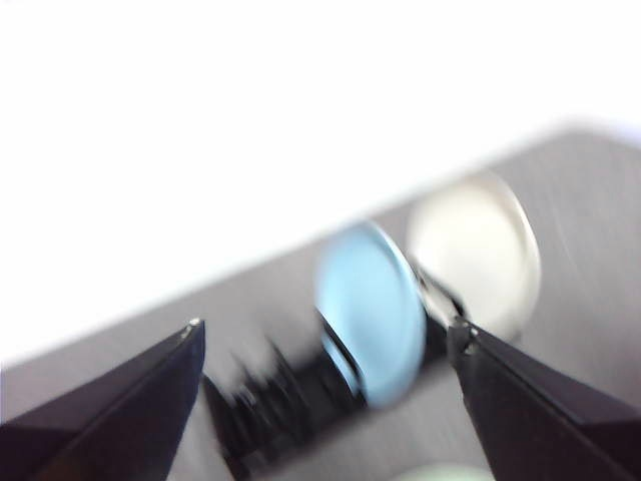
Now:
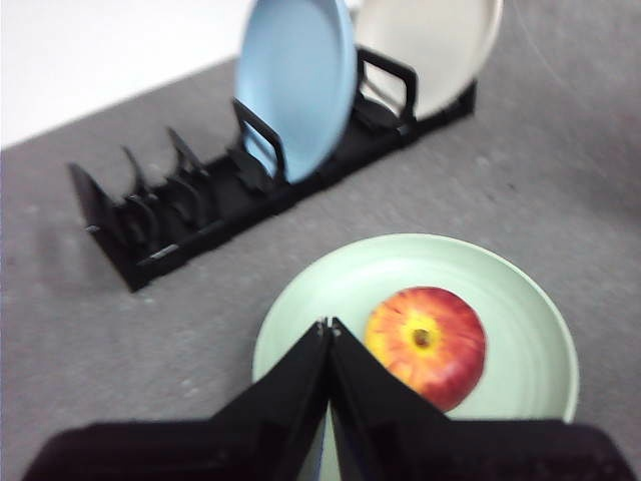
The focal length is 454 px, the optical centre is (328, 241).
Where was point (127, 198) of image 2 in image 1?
[237, 399]
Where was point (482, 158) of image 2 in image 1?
hidden
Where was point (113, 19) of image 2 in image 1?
[225, 221]
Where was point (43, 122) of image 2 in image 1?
[162, 296]
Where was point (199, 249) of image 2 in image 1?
[292, 455]
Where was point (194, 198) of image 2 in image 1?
[288, 403]
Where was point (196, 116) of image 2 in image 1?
[285, 302]
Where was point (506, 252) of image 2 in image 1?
out of view
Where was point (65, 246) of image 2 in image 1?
hidden
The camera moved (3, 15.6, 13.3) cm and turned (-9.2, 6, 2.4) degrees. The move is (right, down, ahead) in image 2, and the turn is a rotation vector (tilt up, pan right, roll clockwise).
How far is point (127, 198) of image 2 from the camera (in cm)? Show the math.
Match in image 1: (237, 399)
Lens distortion: small
Corrected for the turn = (237, 399) rotated by (9.2, -6, -2.4) degrees = (196, 328)
Disparity in y = 328 − 198 = 130 px
Pixels from centre = 328 − 241 = 87 px
Depth = (focal length × move down − pixels from centre × move ahead) / disparity = (454 × 15.6 − 87 × 13.3) / 130 = (7082.4 − 1157.1) / 130 = 5925.3 / 130 = 45.6 cm
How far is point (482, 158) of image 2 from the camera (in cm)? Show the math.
Match in image 1: hidden, so can't triangulate
Depth by eye ≈ 45.4 cm
